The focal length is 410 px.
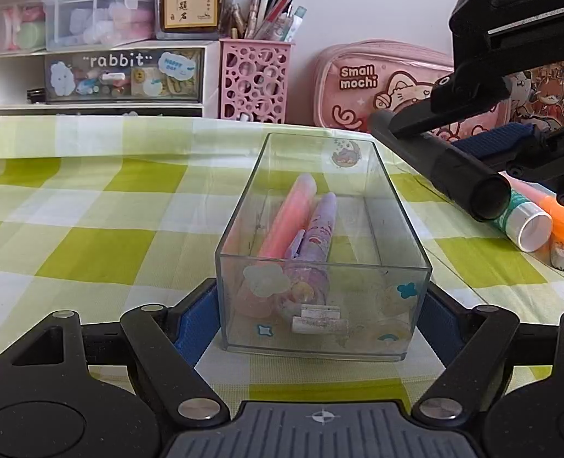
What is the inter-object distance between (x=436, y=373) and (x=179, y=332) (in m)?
0.10

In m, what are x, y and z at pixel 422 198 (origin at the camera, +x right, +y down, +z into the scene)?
(0.108, -0.023, 0.302)

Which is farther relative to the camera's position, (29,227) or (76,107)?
(76,107)

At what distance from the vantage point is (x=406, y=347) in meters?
0.14

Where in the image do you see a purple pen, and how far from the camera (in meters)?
[317,234], 0.206 meters

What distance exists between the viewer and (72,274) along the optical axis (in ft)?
0.62

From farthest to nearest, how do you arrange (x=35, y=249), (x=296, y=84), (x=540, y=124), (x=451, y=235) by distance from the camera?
(x=296, y=84) > (x=540, y=124) > (x=451, y=235) > (x=35, y=249)

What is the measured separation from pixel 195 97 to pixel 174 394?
0.948ft

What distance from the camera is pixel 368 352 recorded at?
0.14 m

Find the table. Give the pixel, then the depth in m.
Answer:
[49,240], 0.213 m

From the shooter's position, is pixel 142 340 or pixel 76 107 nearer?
pixel 142 340

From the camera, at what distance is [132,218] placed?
24.6 centimetres

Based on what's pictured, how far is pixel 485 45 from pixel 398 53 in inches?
10.99

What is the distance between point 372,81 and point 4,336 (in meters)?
0.37

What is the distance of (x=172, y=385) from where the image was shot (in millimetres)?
69

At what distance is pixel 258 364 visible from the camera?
14.8cm

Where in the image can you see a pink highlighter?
[285,218]

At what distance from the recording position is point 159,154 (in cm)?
32.0

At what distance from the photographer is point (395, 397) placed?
13.5cm

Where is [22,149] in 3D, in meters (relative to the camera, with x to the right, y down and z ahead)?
(-0.210, -0.058, 0.276)
